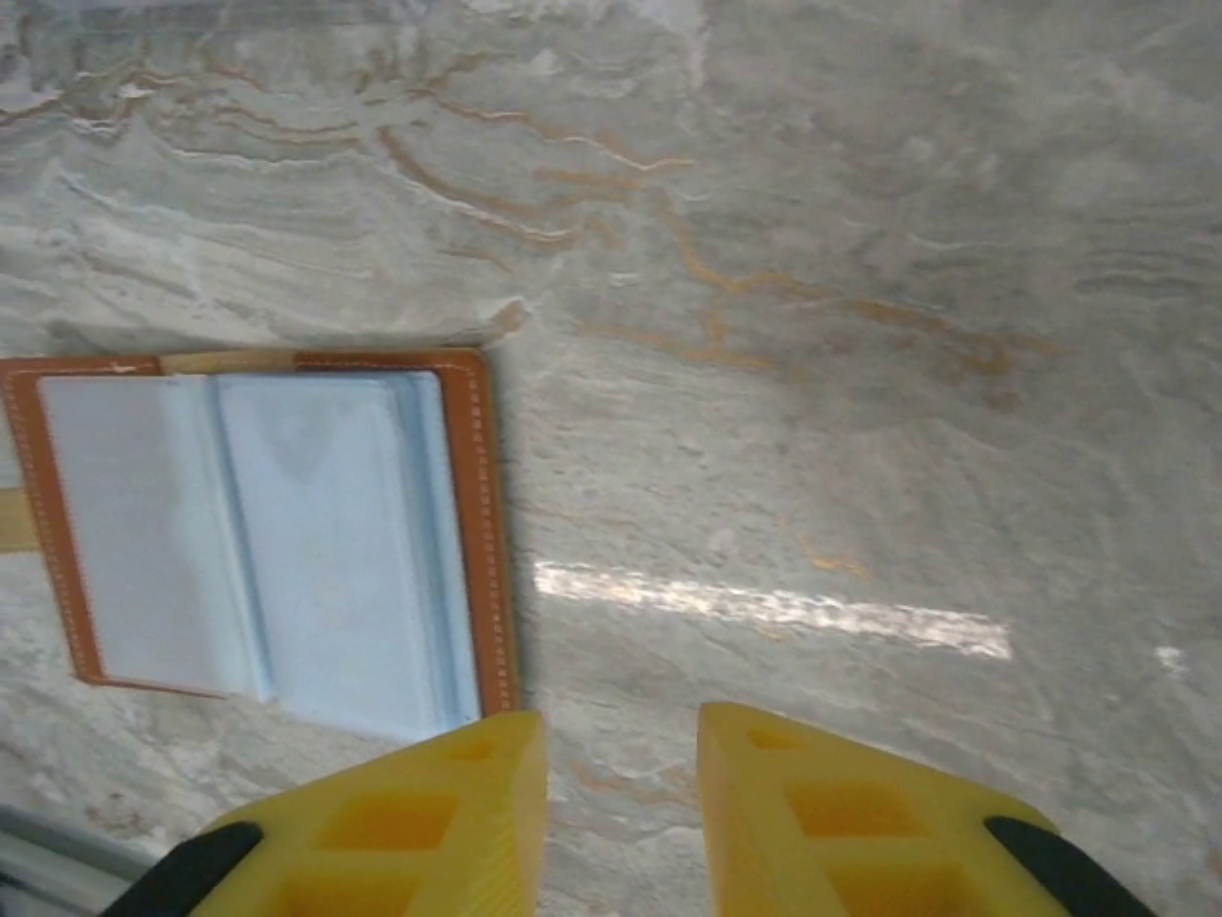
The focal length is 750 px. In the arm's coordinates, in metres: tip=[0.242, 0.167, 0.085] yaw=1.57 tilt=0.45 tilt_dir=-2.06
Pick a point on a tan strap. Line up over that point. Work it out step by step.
Tan strap: at (20, 535)
Where the gripper would land: (752, 549)
Offset right in the image ≈ -0.227 m
Offset up in the image ≈ -0.018 m
Image right, in the arm's axes = (cos(yaw), sin(yaw)) = (cos(1.57), sin(1.57)) = (0.001, 1.000)
Image up, in the arm's axes = (-sin(yaw), cos(yaw)) = (-1.000, 0.001)
Move = offset right × image right + offset up × image up = -0.227 × (0.001, 1.000) + (-0.018) × (-1.000, 0.001) = (0.018, -0.227) m
New position = tip + move = (0.242, 0.167) + (0.018, -0.227) = (0.260, -0.060) m
Distance to move = √(0.018² + (-0.227)²) = 0.228 m
Lined up to begin with (within 0.02 m)? 0.228 ≥ 0.02, so no
